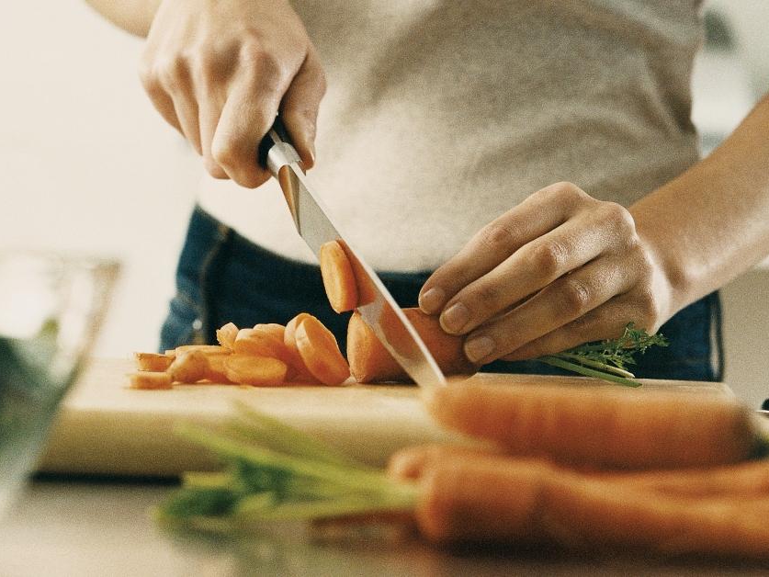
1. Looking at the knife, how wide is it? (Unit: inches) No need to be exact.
Approximately 1 inch.
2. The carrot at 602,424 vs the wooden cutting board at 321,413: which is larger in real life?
The wooden cutting board.
